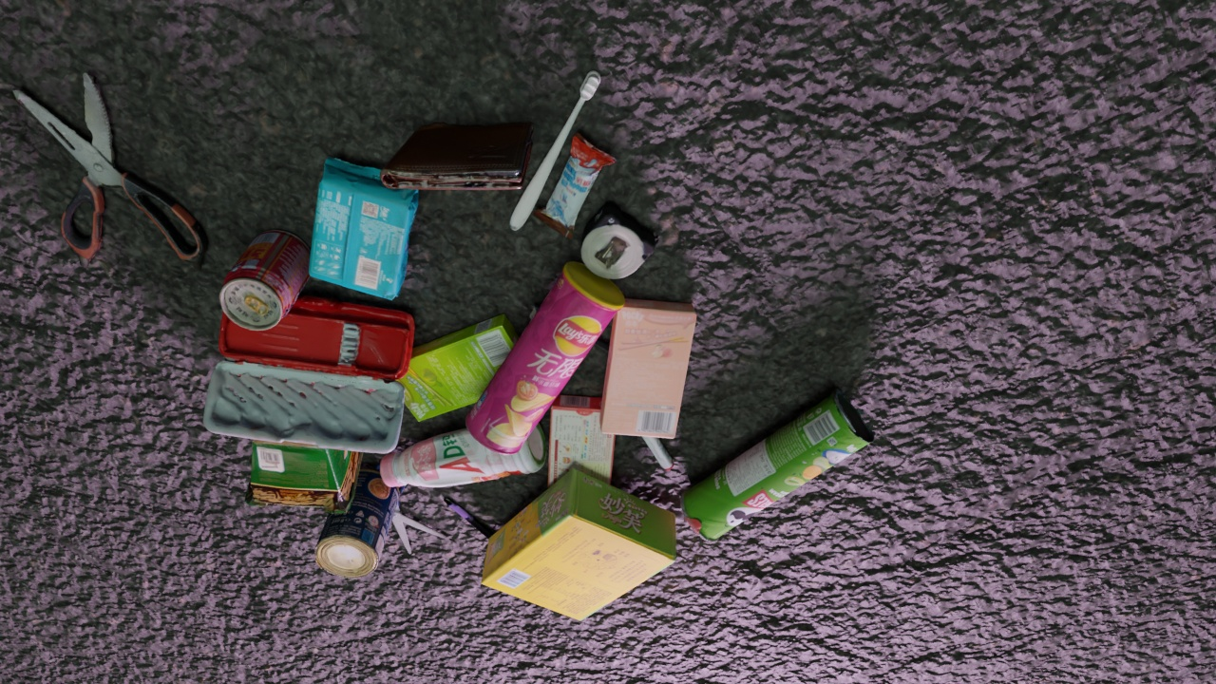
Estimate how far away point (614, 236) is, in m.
0.851
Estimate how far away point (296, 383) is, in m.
0.903
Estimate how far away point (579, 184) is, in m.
0.822
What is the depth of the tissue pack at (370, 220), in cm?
85.6
